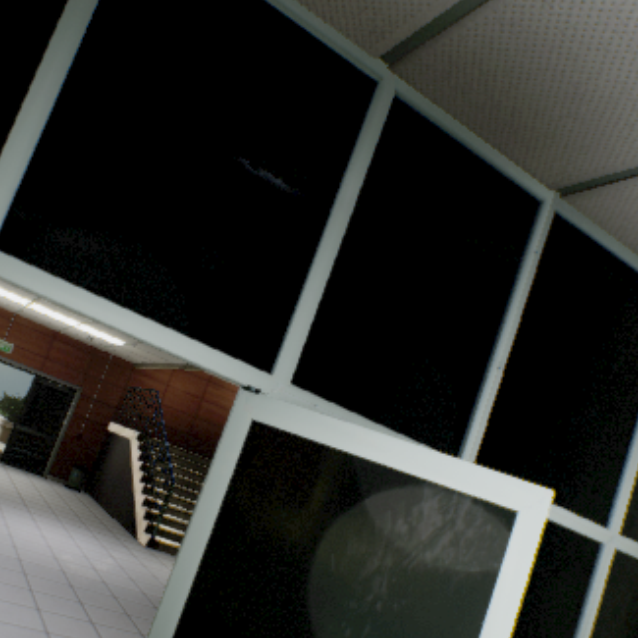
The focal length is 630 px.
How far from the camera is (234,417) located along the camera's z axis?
212cm

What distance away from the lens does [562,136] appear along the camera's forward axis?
2621 millimetres

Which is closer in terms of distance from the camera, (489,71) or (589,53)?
(589,53)

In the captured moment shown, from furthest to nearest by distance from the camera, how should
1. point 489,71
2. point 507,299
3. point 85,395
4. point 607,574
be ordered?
point 85,395
point 607,574
point 507,299
point 489,71

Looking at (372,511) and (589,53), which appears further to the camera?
(589,53)

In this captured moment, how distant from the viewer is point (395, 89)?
2546 millimetres

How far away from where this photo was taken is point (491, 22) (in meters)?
2.20

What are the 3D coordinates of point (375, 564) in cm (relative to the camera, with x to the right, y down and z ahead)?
(17, 78, 195)

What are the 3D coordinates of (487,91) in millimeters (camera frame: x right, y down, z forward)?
(572, -795, 2499)

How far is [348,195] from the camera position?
240cm

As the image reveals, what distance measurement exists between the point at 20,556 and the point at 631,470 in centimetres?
589

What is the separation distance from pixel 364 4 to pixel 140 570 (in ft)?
25.0

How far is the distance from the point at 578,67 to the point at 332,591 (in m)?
1.85

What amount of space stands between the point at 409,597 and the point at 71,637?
12.6 feet

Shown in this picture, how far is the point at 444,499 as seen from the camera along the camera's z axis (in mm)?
1997

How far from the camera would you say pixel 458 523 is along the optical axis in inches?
77.6

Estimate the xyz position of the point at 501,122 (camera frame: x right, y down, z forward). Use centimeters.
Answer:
(66, -72, 264)

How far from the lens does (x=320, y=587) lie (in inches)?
76.2

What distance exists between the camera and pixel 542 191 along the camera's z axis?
2.95 meters

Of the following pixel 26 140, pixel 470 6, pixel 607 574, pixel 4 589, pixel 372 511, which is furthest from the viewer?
pixel 4 589

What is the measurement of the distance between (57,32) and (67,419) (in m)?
13.5

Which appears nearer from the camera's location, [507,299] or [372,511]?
[372,511]

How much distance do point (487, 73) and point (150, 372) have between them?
13.7m
